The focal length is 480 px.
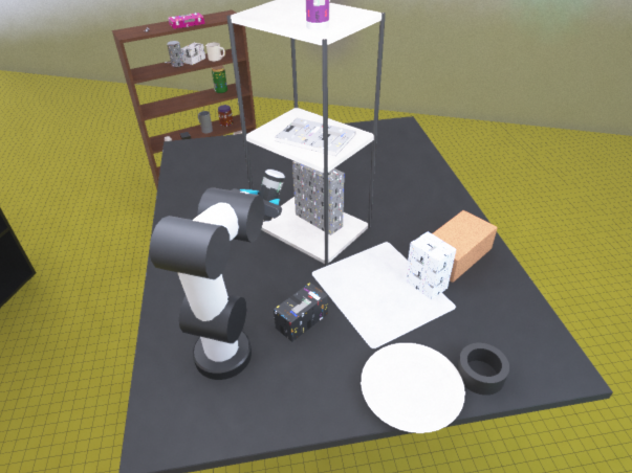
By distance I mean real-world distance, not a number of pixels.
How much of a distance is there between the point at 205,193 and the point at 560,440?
1.69m

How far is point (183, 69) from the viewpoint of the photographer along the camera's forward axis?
2614 mm

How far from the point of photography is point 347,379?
1127mm

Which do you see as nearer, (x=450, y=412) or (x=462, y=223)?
(x=450, y=412)

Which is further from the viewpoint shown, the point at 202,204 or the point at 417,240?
the point at 417,240

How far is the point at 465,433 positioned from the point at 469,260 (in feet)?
2.97

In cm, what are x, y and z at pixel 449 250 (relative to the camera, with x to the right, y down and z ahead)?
(34.0, 3.6, 124.3)

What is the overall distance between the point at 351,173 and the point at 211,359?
926 millimetres

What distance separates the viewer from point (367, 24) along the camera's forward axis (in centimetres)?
110.3

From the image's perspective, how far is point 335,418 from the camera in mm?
1054

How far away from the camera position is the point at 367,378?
3.639 feet

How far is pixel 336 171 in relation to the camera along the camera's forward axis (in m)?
1.41

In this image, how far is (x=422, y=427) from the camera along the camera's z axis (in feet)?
3.33

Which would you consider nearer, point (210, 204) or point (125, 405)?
point (210, 204)

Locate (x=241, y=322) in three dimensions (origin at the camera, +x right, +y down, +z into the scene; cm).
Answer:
(-16.9, 19.7, 110.1)

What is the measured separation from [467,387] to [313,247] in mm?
591

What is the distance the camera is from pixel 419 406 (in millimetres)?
1067
